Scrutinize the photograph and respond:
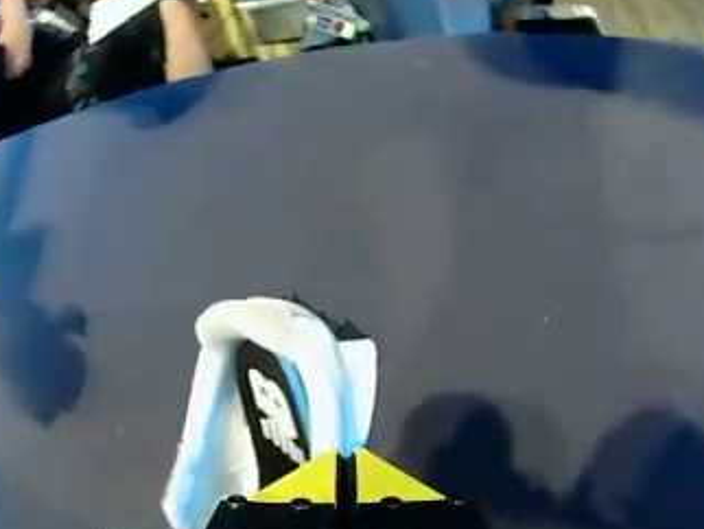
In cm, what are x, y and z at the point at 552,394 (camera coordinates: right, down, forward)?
(12.9, 8.3, 27.0)

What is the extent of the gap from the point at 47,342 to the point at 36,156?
332 mm

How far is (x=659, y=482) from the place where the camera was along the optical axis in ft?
0.74

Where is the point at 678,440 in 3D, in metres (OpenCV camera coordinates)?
(0.214, 0.113, 0.230)

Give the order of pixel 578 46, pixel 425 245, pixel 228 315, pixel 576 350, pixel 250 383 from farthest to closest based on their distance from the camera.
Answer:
pixel 578 46 > pixel 425 245 > pixel 576 350 > pixel 250 383 > pixel 228 315

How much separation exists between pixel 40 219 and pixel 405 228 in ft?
1.56

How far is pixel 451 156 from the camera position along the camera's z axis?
1.175 feet

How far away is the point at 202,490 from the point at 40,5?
5.622ft

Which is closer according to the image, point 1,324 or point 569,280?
point 569,280

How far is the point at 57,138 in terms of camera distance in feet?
1.86

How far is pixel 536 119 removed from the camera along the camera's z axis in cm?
34.9

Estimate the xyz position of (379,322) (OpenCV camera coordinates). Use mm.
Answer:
(19, 41, 324)

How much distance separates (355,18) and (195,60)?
43.4 cm

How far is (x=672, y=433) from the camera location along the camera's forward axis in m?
0.23

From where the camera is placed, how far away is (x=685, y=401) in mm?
238

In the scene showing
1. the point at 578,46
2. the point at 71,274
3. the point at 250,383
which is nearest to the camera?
the point at 250,383

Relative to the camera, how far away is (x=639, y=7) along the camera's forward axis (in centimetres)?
127.6

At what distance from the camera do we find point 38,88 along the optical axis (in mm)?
1017

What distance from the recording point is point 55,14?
1.22 metres

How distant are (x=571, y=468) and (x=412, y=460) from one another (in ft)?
0.34

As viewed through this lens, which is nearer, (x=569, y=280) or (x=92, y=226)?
(x=569, y=280)

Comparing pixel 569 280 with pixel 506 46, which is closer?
pixel 569 280

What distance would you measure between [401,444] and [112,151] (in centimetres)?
46.6
